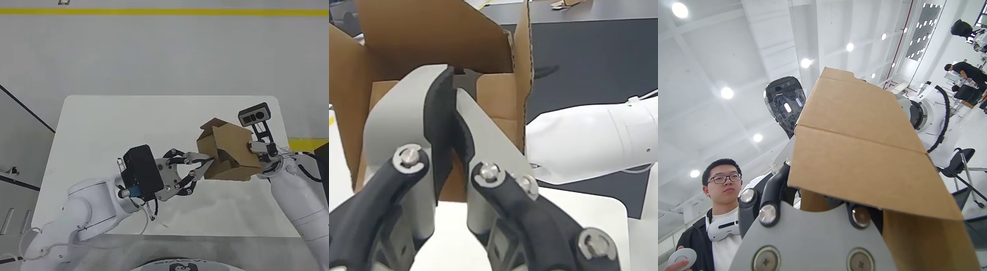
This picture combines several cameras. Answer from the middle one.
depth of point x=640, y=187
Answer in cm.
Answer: 136.5 cm
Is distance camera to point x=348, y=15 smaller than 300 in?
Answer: yep
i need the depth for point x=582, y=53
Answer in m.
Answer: 1.075 m
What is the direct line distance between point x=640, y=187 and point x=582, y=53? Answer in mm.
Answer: 650 mm
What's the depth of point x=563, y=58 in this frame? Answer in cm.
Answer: 110.6 cm
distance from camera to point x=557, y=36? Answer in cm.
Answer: 106.6 cm
